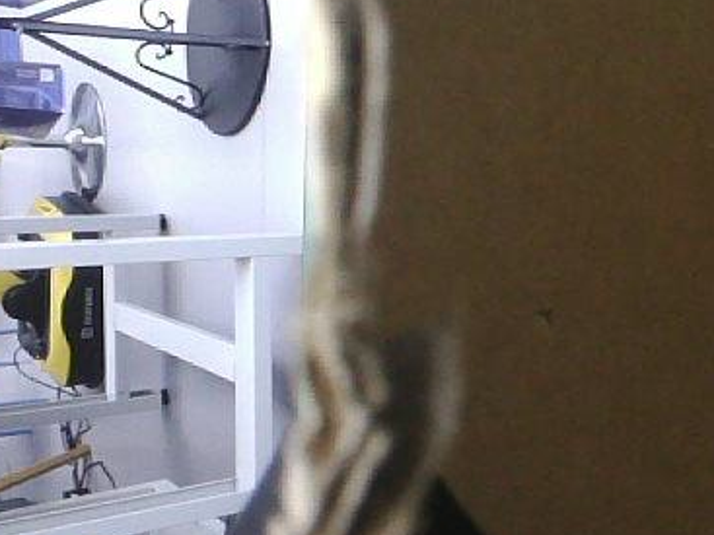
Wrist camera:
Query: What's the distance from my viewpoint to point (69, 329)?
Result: 3542 millimeters
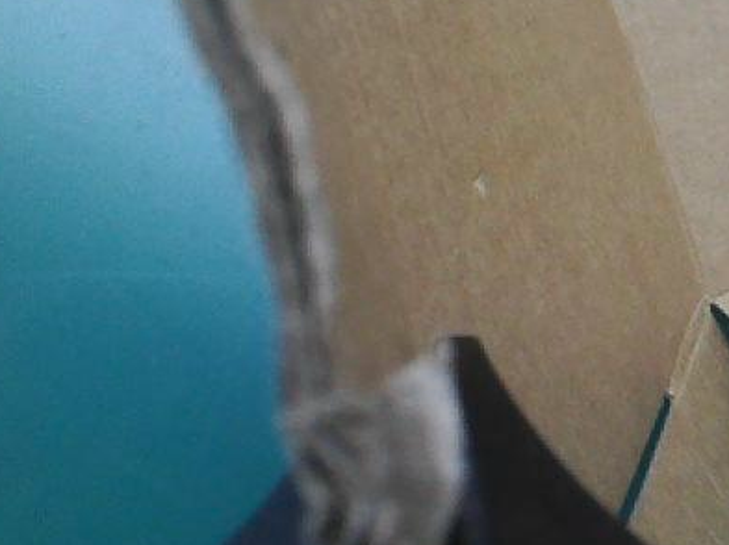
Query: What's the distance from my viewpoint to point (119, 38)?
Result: 373 millimeters
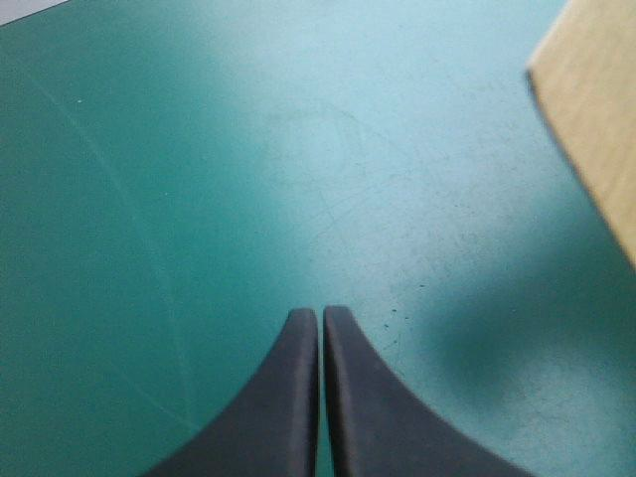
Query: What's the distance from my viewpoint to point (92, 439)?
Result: 352 millimeters
